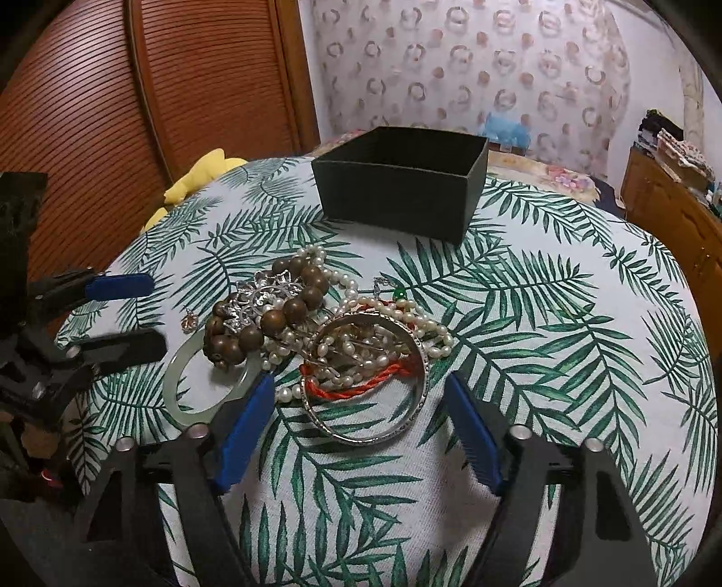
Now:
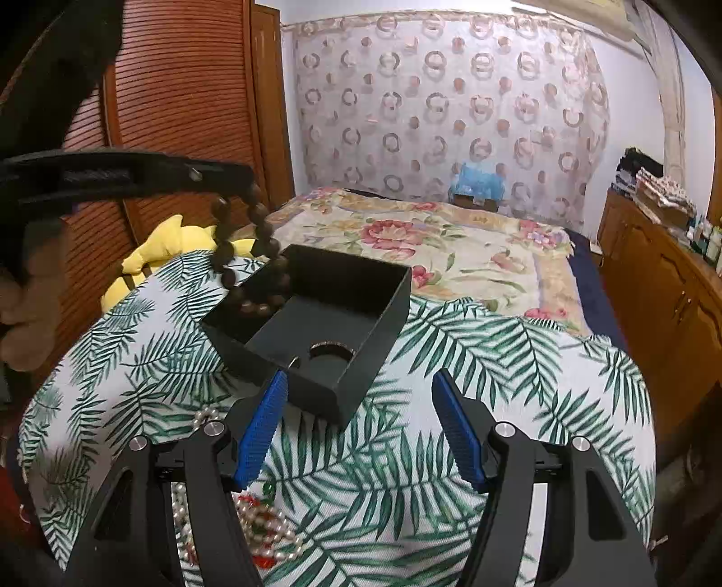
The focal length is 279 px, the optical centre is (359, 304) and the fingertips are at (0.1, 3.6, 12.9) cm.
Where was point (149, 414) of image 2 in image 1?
[236, 267]
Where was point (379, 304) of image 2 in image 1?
[461, 169]
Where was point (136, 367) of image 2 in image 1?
[212, 239]
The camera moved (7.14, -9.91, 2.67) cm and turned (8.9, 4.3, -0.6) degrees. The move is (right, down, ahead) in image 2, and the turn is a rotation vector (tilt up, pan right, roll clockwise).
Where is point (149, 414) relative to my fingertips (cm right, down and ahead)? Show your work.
Match in image 1: (236, 267)
Lens distortion: too large to triangulate
Depth: about 18.5 cm
Right of the camera: about -19.1 cm
Down from the camera: about 10.0 cm
From the fingertips = (right, down, depth) - fingertips = (-19.1, 10.0, 18.5) - (0.1, 3.6, 12.9) = (-19.2, 6.4, 5.6) cm
Between the fingers? no
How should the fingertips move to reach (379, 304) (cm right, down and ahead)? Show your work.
Match in image 1: (461, 169)
Lens distortion: too large to triangulate
Depth: about 25.2 cm
Right of the camera = (x - centre x) * depth / focal length = (379 - 359) * 25.2 / 279 = 1.8 cm
Down from the camera = (y - centre y) * depth / focal length = (304 - 304) * 25.2 / 279 = 0.0 cm
From the fingertips = (right, down, depth) - fingertips = (1.8, 0.0, 25.2) - (0.1, 3.6, 12.9) = (1.7, -3.6, 12.3) cm
Between the fingers? no
